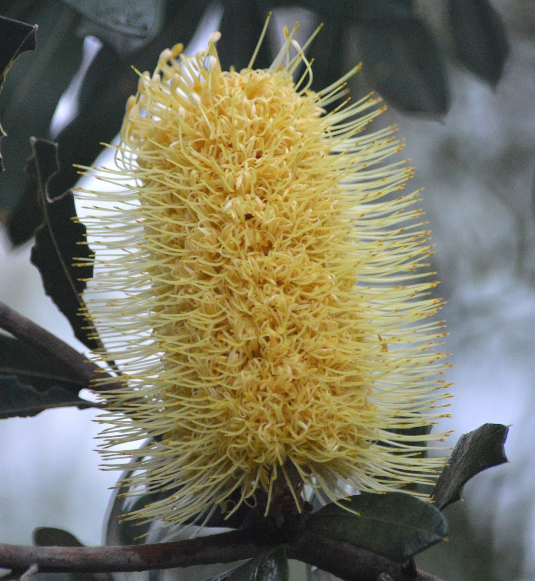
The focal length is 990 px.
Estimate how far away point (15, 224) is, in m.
0.309
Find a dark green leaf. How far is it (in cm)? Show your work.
Pixel: (59, 242)
Edge pixels: (38, 139), (84, 343)
Apparent size = sqrt((84 - 38)^2 + (343 - 139)^2) = 209 px
Actual size ≈ 5.2 cm
Depth = focal length * actual size / apparent size = 990 * 5.2 / 209 = 24.6 cm
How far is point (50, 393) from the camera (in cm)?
24.3
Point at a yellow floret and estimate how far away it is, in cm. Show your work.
Pixel: (264, 292)
Edge pixels: (215, 38), (298, 505)
Apparent size = sqrt((298 - 215)^2 + (505 - 38)^2) = 474 px
Actual size ≈ 10.5 cm
Depth = focal length * actual size / apparent size = 990 * 10.5 / 474 = 21.9 cm
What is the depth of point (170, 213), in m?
0.220
